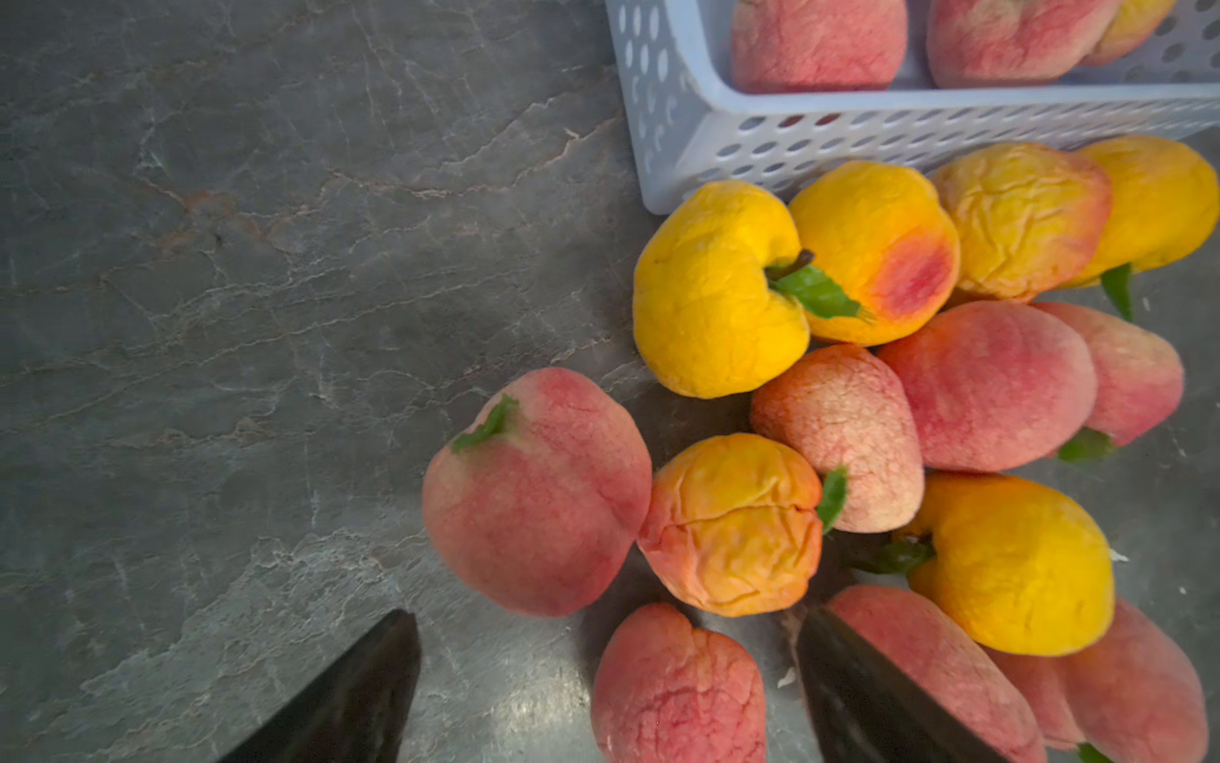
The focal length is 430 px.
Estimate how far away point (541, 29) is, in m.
0.200
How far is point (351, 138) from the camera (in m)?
0.178
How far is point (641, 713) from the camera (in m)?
0.135
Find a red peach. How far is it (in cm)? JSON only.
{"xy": [535, 499], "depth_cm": 11.6}
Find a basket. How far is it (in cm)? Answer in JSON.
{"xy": [705, 131], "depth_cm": 13.6}
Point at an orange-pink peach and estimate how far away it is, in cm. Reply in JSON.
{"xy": [993, 369], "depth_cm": 15.9}
